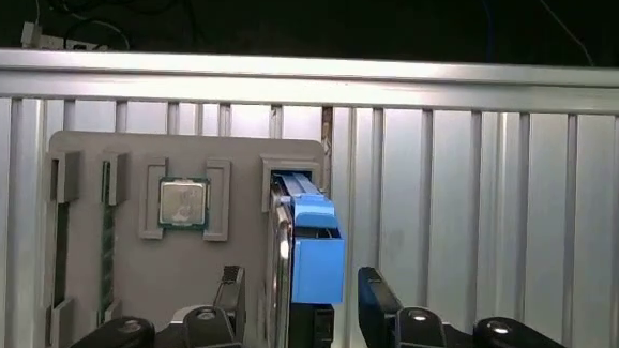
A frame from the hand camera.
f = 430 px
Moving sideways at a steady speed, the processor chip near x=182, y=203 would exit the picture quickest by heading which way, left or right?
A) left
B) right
A) left
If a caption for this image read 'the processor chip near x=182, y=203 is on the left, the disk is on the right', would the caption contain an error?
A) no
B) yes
A) no
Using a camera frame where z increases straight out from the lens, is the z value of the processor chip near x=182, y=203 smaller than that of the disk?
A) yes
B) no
B) no
